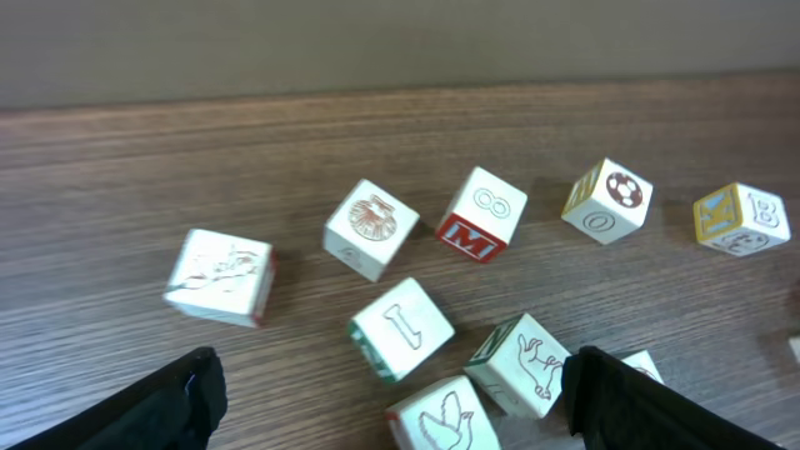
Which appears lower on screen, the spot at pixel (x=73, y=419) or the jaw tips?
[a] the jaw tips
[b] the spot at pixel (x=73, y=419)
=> b
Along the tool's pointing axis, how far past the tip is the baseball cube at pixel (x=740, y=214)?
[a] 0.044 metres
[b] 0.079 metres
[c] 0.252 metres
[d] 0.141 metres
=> d
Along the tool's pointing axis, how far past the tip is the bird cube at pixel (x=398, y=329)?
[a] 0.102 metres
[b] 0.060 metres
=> b
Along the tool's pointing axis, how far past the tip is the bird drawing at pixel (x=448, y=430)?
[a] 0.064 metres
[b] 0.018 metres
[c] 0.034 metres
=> c
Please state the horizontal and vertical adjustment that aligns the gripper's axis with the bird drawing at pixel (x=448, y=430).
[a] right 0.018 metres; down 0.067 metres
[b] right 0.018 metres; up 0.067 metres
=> a
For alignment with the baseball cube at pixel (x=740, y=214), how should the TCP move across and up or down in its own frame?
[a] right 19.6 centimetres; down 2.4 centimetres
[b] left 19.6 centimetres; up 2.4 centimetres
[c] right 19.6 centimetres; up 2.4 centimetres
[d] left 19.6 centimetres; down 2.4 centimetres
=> a
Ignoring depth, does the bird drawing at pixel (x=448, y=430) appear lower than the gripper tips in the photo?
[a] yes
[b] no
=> a
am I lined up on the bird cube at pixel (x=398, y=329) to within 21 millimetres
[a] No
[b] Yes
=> a
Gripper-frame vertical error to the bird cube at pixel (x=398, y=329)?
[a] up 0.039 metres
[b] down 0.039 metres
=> b
